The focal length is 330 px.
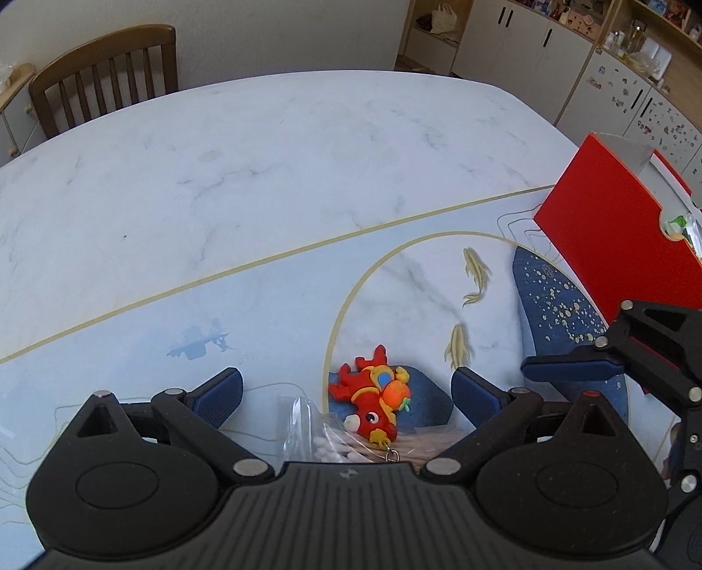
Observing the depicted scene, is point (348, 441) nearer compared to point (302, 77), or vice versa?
point (348, 441)

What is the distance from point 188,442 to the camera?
6.6 centimetres

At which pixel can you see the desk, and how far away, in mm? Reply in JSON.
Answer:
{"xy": [263, 176], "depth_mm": 246}

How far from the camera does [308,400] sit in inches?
6.36

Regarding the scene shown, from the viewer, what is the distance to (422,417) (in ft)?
0.540

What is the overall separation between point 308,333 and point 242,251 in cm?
7.1

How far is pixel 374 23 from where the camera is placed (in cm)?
88.6

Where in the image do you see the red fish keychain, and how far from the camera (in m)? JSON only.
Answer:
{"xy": [373, 404], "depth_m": 0.146}

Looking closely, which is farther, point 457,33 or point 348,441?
point 457,33

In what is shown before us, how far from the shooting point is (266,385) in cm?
16.3

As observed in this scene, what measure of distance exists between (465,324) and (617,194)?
0.547ft

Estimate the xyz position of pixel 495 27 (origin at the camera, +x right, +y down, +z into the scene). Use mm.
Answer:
(1005, -1809, 1521)

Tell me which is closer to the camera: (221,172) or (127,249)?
(127,249)

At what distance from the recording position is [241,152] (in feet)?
0.851

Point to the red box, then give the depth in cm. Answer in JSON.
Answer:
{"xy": [614, 246], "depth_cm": 19.9}

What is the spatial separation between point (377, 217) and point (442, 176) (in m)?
0.094

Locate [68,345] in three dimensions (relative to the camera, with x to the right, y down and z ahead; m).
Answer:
(-0.176, 0.033, 0.149)

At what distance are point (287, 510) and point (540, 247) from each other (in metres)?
0.285

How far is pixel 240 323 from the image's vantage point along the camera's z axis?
178 millimetres

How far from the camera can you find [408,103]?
1.172 ft
